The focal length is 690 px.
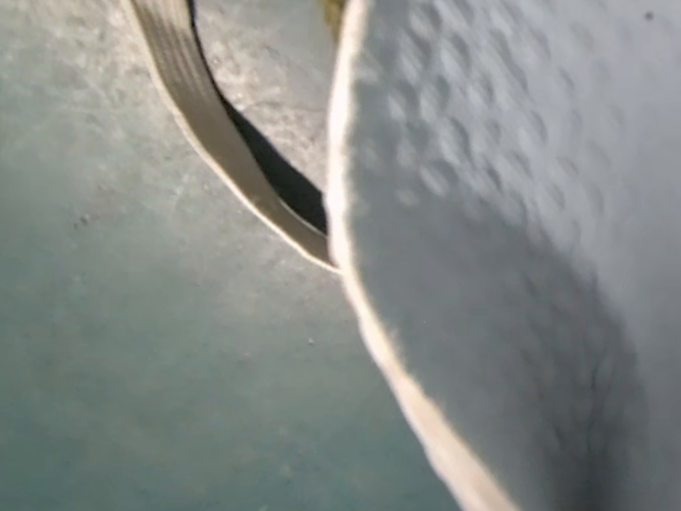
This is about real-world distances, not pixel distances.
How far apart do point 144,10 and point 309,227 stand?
57 mm

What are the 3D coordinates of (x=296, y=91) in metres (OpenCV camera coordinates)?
(-0.008, -0.035, 0.164)

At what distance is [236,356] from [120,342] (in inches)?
1.08

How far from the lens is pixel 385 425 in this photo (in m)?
0.213

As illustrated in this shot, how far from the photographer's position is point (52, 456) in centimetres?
22.6

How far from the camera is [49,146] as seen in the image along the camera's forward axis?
0.178 m

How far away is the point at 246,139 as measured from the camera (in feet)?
0.565

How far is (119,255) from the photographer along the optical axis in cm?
19.1

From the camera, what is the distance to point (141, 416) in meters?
0.217

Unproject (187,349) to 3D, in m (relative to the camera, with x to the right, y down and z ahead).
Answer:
(-0.036, 0.022, 0.204)

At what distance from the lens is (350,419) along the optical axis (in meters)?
0.213

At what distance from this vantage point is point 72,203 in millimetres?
185

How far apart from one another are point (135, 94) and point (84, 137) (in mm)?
16

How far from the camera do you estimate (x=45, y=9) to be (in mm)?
163

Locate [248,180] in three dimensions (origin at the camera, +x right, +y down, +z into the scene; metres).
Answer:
(-0.019, -0.017, 0.172)
